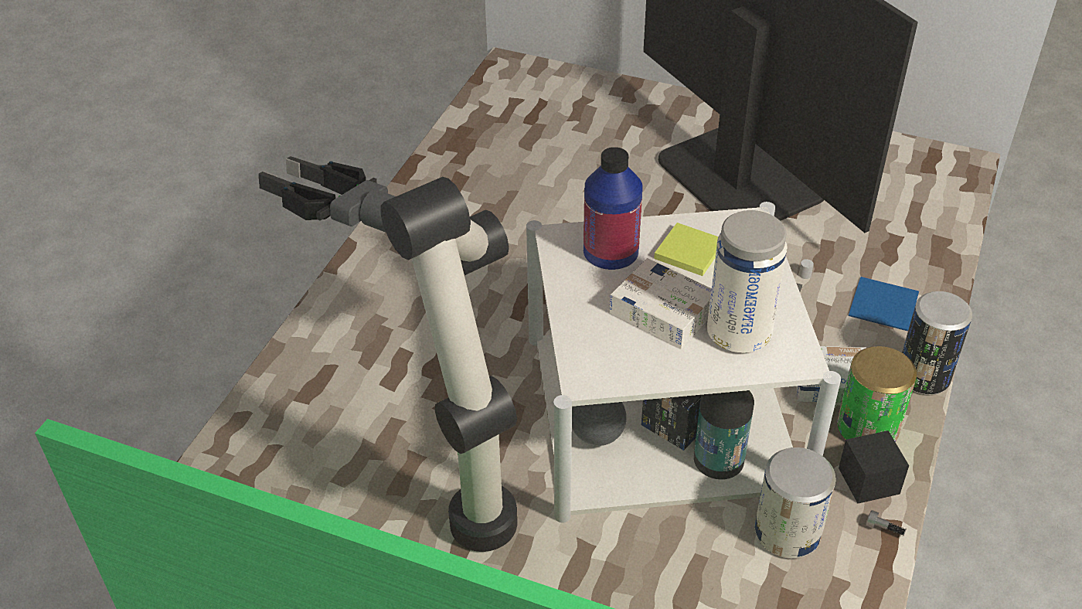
In camera coordinates, the spot at pixel (928, 393) has a depth of 5.0 ft.
The monitor at (785, 99) sits 5.5 ft from the camera.
Given the spot at pixel (549, 225) and the jar at (746, 280), the farther one from the lens is the spot at pixel (549, 225).
The depth of the block at (873, 467) is 4.5 ft.
In this photo, of the tile at (688, 249) and the spot at pixel (1062, 511), the one closer to the camera is the tile at (688, 249).
The depth of the spot at pixel (559, 486) is 4.4 ft.
Seen from the camera, the spot at pixel (834, 52) lies at a depth of 5.0 ft.
